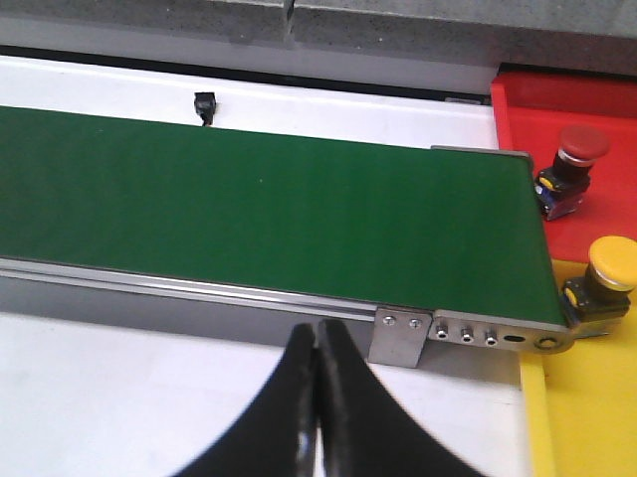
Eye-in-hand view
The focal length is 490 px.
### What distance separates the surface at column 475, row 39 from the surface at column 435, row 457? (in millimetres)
roughly 488 mm

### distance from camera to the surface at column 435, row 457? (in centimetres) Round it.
roughly 6 cm

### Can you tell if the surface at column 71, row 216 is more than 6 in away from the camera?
yes

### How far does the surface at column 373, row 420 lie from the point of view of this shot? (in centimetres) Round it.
roughly 7 cm

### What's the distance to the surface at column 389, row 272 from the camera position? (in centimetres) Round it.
roughly 31 cm

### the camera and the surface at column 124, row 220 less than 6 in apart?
no

